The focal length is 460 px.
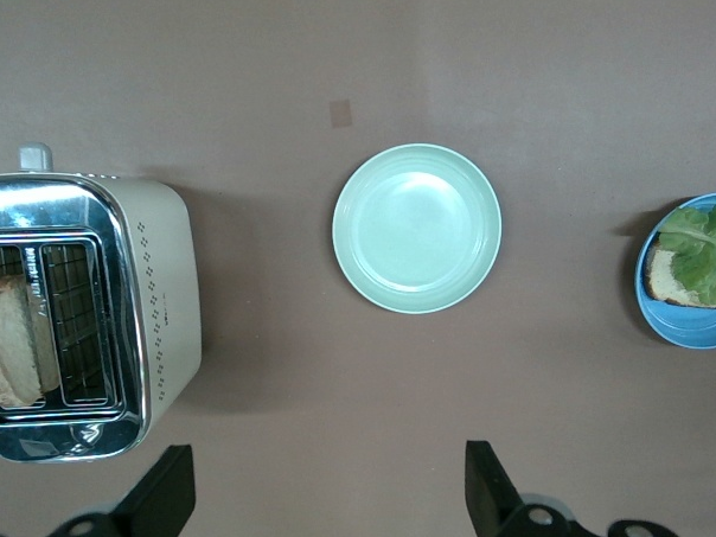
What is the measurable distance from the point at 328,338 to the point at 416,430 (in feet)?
0.571

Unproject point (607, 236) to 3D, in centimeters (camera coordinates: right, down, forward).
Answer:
(31.6, -4.0, 57.7)

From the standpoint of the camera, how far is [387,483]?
617 millimetres

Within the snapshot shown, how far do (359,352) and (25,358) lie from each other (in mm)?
349

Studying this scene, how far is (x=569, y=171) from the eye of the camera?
561mm

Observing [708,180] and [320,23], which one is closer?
[320,23]

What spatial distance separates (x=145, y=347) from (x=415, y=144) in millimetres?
365

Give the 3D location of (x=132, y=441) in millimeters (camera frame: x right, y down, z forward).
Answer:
(-200, 153, 402)

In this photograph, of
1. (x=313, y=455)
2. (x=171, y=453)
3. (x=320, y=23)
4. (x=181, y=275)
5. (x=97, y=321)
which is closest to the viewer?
(x=171, y=453)

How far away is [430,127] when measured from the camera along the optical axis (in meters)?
0.545

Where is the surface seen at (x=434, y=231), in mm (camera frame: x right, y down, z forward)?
(93, -44, 557)

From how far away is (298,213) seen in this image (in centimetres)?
55.4

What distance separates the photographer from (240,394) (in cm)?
58.7

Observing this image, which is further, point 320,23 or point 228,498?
point 228,498

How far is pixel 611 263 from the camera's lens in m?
0.583

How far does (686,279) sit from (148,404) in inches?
24.92

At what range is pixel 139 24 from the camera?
0.513m

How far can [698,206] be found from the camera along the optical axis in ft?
1.857

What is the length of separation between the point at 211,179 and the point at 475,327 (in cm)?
37.3

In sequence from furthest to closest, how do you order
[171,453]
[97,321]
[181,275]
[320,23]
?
[320,23]
[181,275]
[97,321]
[171,453]

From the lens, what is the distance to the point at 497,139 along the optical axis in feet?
1.809

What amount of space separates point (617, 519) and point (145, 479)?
73.9 centimetres

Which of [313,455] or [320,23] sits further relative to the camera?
[313,455]
